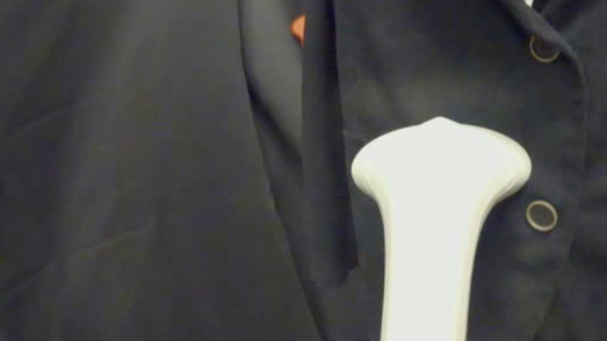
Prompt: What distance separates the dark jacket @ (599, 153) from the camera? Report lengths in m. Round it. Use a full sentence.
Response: The camera sees the dark jacket @ (599, 153) at a depth of 0.16 m.

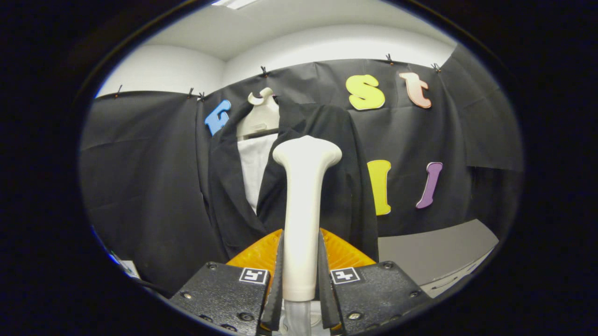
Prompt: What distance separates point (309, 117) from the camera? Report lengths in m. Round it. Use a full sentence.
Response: The camera sees point (309, 117) at a depth of 0.30 m.

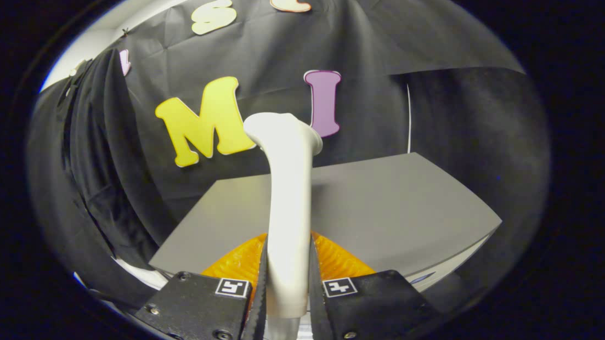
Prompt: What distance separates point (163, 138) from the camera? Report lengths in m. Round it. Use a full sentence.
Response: The camera sees point (163, 138) at a depth of 0.61 m.

